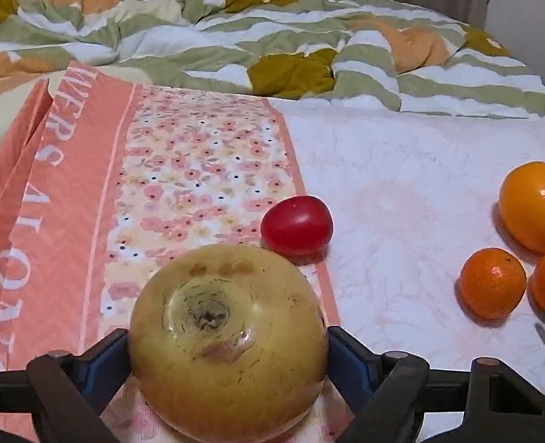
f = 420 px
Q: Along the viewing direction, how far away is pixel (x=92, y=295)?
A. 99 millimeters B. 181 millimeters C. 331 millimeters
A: B
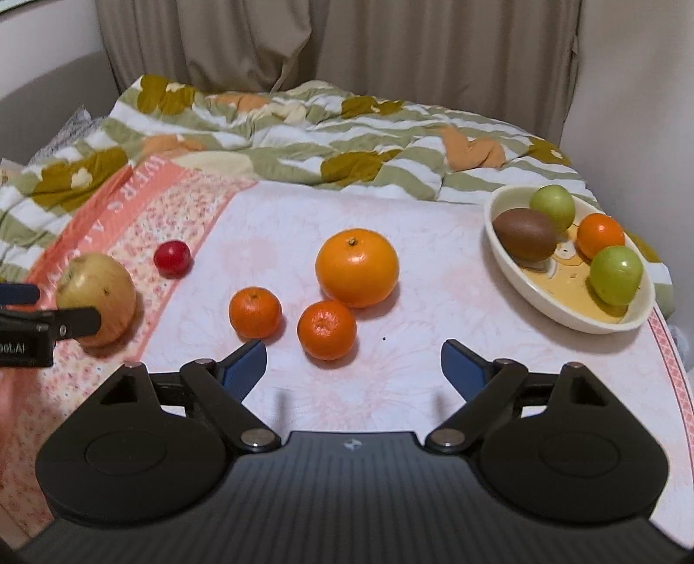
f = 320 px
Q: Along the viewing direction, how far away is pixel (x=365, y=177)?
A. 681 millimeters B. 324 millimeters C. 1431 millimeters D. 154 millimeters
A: A
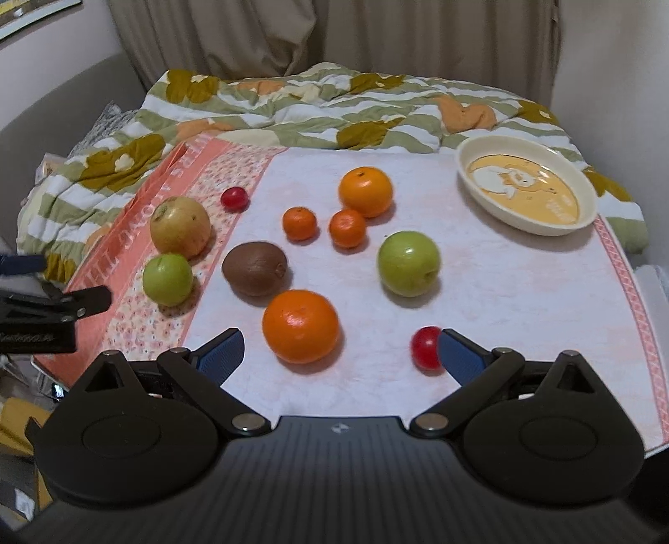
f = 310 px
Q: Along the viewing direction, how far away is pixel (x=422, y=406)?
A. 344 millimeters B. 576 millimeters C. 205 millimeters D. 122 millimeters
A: C
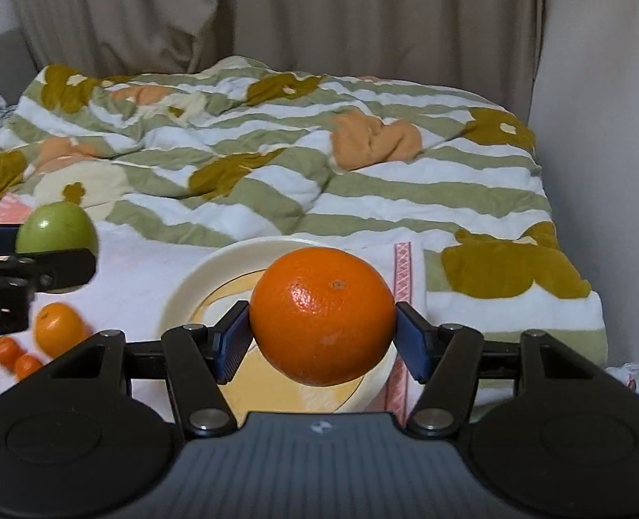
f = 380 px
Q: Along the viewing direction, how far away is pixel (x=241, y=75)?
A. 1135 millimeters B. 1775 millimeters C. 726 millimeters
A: A
